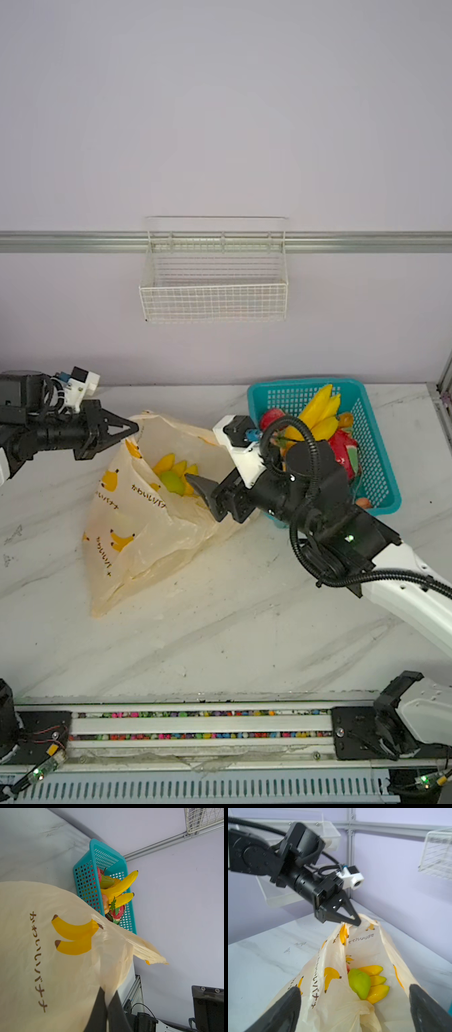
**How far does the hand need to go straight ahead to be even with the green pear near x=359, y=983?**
Still 156 mm.

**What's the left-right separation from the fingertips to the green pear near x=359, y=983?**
My estimate is 19 mm right.

